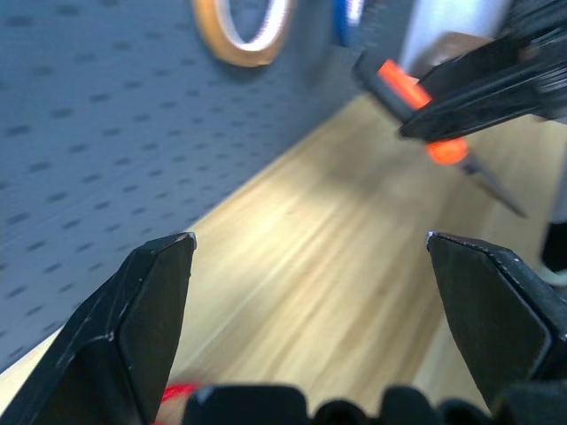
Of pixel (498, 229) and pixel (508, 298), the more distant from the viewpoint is pixel (498, 229).
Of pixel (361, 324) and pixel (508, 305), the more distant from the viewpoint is pixel (361, 324).
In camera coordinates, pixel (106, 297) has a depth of 6.8 cm.
